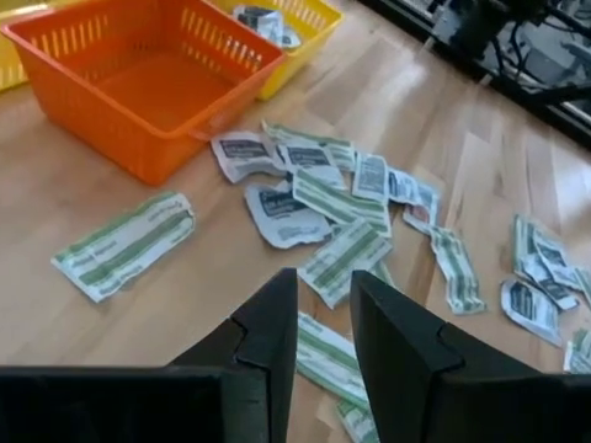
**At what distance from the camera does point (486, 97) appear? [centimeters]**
~61.8 cm

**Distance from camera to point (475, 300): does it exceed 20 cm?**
Yes

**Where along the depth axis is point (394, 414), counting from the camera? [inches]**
~2.9 in

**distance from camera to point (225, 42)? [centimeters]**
~31.9 cm

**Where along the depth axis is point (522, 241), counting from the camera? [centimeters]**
~38.4 cm

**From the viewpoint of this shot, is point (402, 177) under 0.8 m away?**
Yes

